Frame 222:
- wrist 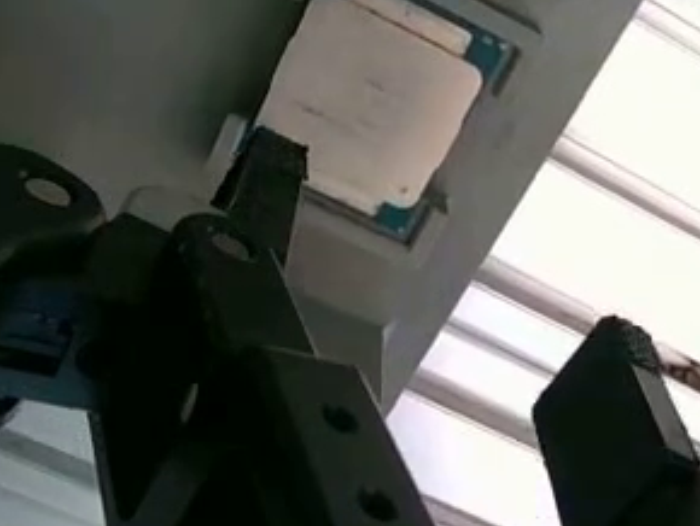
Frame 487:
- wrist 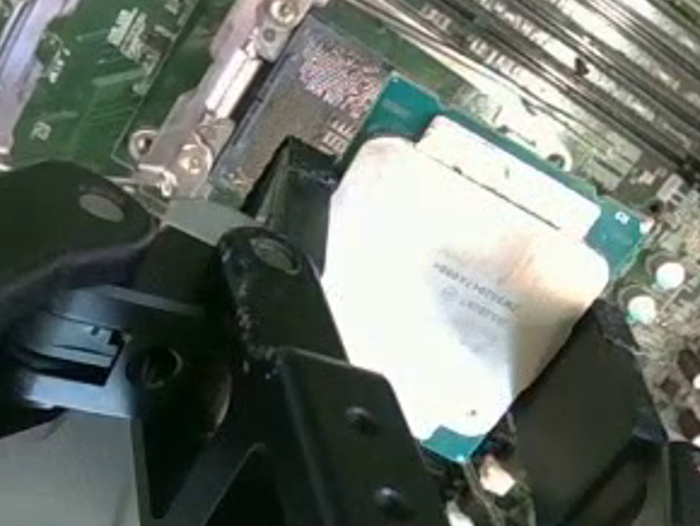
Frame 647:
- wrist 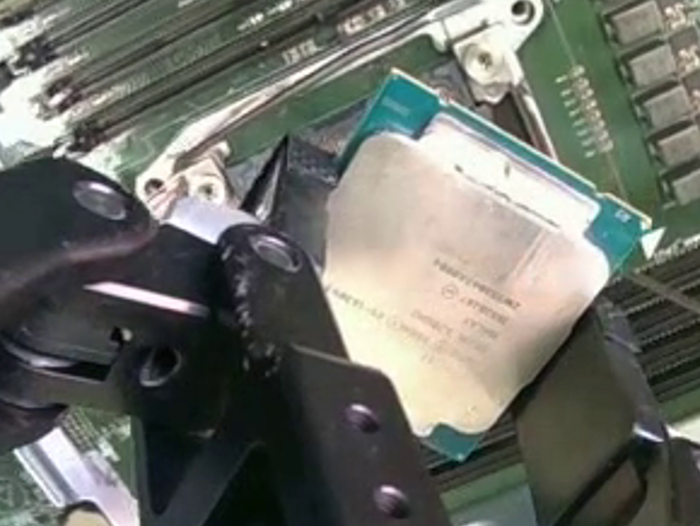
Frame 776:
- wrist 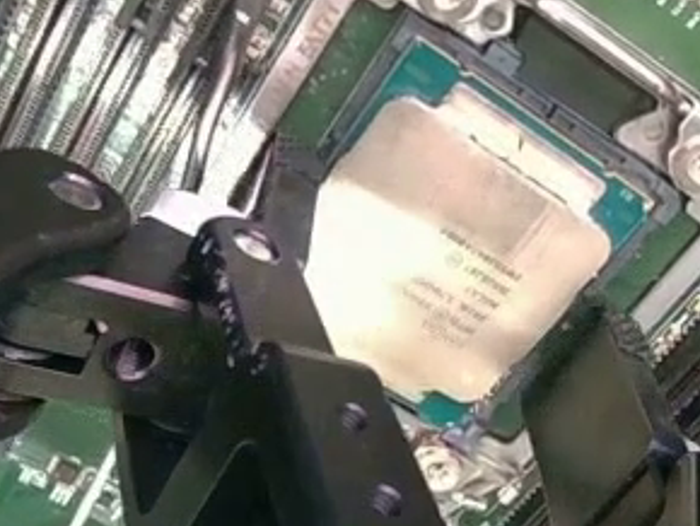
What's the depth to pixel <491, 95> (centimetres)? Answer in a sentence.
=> From the viewpoint of this photo, pixel <491, 95> is 14.2 centimeters away.
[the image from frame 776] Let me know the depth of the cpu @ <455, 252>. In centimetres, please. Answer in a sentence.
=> The cpu @ <455, 252> is at a depth of 15.1 centimeters.
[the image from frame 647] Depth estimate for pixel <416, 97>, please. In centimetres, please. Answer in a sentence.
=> The camera sees pixel <416, 97> at a depth of 13.8 centimeters.
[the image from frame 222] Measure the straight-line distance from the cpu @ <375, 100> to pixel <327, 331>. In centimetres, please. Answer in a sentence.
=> In the real scene, the cpu @ <375, 100> and pixel <327, 331> are separated by 6.3 centimeters, point to point.
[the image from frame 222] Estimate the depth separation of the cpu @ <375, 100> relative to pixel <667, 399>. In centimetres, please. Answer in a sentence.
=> Behind pixel <667, 399>, at a greater camera distance, sits the cpu @ <375, 100>, by 8.1 centimeters.
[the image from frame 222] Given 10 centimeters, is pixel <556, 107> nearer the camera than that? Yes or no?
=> no
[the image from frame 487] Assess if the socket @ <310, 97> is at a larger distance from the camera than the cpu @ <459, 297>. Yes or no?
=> yes
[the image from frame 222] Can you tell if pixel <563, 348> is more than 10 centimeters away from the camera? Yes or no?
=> yes
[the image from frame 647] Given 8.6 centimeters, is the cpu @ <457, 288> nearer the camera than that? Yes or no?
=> no
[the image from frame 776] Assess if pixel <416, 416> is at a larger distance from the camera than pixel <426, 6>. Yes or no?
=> yes
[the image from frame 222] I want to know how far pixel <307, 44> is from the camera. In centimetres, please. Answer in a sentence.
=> The z-distance from the camera to pixel <307, 44> is 21.5 centimeters.
